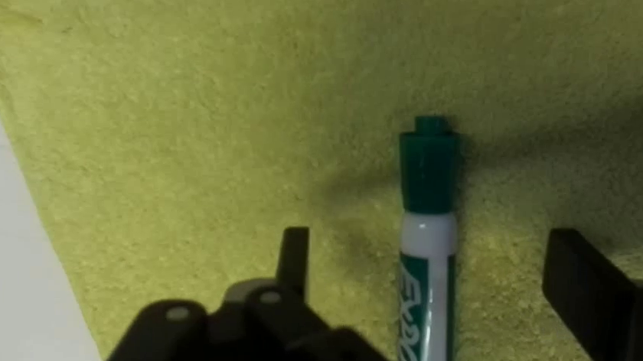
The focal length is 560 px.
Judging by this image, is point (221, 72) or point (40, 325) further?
point (40, 325)

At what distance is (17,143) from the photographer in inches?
8.66

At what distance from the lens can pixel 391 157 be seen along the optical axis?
7.08 inches

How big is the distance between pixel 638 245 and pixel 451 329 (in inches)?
2.38

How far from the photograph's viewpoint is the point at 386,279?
0.188m

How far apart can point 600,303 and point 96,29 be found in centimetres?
18.1

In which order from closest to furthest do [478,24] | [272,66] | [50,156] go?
[478,24]
[272,66]
[50,156]

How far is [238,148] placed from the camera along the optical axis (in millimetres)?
194

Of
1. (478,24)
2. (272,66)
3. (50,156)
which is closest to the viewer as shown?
(478,24)

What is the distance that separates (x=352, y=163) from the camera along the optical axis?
0.603 feet

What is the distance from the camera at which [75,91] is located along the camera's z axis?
0.208 m

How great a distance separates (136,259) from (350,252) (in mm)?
84

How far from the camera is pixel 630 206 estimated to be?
0.163 meters

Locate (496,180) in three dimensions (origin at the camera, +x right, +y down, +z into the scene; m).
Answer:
(0.054, 0.000, 0.172)

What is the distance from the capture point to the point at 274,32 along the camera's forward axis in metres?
0.183

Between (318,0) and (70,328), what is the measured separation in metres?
0.165

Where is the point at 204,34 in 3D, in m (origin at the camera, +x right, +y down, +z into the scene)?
(-0.039, -0.049, 0.190)

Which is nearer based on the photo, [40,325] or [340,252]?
[340,252]

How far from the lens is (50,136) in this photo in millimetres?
215

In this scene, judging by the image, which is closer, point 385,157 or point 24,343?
point 385,157

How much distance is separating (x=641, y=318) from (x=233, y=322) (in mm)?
81

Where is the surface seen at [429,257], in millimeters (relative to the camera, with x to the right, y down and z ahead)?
(33, 23, 171)
